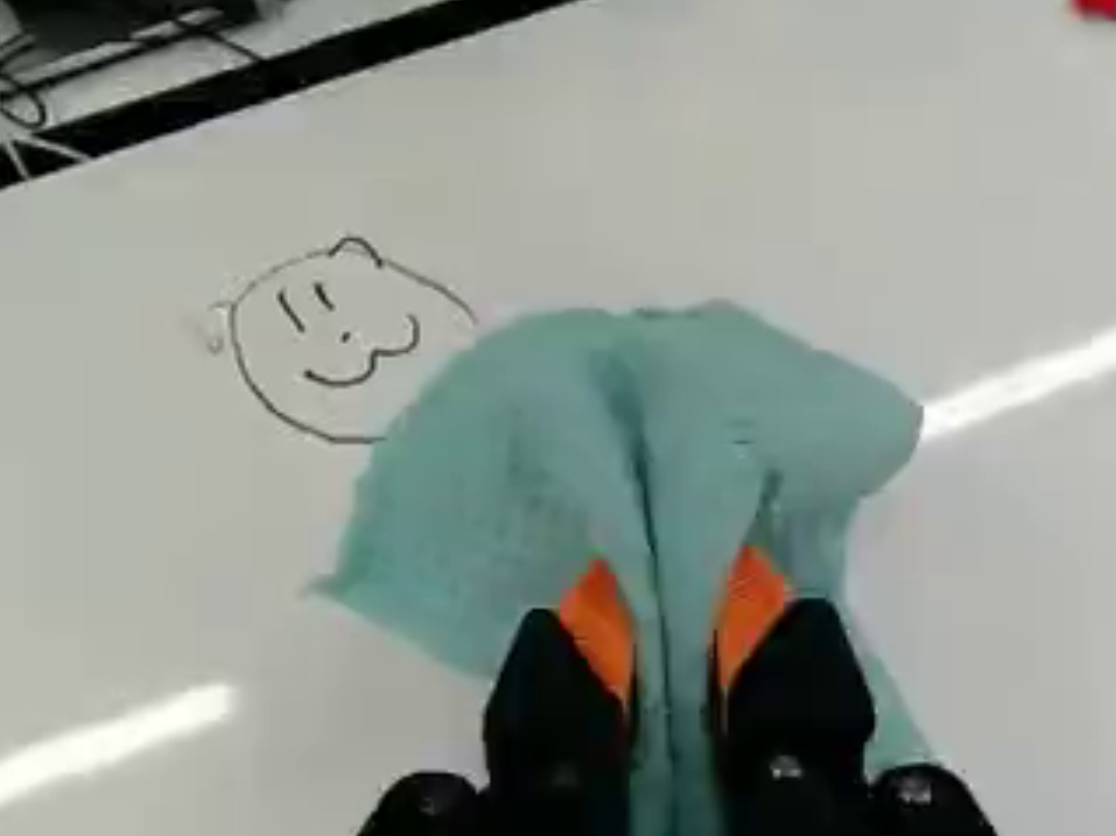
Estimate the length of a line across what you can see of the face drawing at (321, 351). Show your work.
Physical size ~ 8.6 cm
Endpoints: (268, 411), (400, 262)
Apparent size = sqrt((400 - 268)**2 + (411 - 262)**2) = 199 px
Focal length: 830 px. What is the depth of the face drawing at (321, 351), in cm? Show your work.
Distance = focal length * physical size / apparent size = 830 * 8.6 / 199 = 35.9 cm
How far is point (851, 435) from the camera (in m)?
0.212
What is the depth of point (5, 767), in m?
0.271
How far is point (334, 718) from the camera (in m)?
0.277
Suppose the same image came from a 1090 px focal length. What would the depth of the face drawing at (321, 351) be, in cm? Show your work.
Distance = focal length * physical size / apparent size = 1090 * 8.6 / 199 = 47.1 cm
